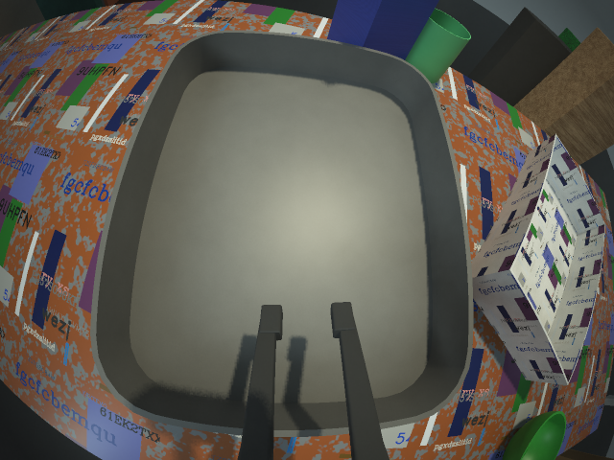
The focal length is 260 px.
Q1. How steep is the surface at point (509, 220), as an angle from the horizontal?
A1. 90 deg

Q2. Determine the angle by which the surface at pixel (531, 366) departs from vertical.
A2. 0 deg

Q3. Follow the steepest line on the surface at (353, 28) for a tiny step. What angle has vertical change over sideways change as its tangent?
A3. 90 deg

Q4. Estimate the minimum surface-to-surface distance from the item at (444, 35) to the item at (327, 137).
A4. 5.7 cm

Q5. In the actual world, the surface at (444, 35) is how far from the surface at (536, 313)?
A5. 27.3 cm

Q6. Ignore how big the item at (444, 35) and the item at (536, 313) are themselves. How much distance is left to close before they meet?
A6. 15.7 cm

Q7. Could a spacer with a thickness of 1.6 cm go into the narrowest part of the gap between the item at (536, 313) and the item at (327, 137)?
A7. Yes

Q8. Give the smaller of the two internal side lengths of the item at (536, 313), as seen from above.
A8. 15.5 cm

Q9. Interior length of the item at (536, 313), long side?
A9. 24.9 cm

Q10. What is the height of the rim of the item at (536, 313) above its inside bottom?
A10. 5.5 cm

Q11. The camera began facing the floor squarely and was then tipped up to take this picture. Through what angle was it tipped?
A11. 18 deg

